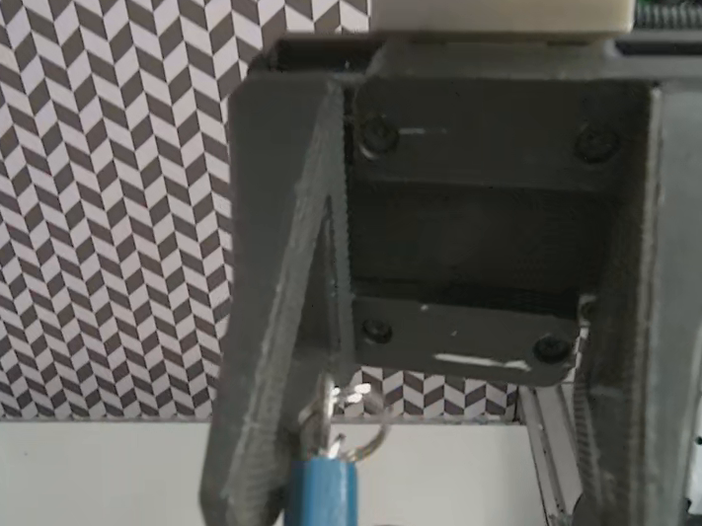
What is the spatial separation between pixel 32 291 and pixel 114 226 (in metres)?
0.15

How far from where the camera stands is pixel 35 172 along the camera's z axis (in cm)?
73.2

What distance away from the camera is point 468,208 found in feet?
0.47

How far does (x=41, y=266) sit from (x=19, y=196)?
0.271 feet

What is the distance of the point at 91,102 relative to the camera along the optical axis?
70.0 cm

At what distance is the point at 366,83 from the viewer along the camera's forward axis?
132 mm

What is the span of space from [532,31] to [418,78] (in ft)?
0.08

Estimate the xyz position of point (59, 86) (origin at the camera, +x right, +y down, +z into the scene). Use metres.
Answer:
(-0.300, -0.164, 0.694)

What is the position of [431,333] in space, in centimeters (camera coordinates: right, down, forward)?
(1.9, 1.7, 15.6)

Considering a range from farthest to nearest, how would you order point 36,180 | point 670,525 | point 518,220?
point 36,180, point 518,220, point 670,525

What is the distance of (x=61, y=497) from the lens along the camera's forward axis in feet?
2.19

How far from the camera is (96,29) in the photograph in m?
0.67

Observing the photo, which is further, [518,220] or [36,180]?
[36,180]

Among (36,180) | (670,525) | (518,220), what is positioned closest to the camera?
(670,525)

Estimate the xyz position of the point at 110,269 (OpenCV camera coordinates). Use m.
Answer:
(-0.286, 0.014, 0.779)

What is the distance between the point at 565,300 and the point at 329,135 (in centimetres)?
6.2

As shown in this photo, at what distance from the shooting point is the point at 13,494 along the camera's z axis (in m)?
0.68

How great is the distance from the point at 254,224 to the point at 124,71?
0.63 metres

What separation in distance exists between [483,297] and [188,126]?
605mm

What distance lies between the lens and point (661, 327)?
0.09m

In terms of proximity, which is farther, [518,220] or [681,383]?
[518,220]

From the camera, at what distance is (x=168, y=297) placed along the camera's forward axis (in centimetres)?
79.0
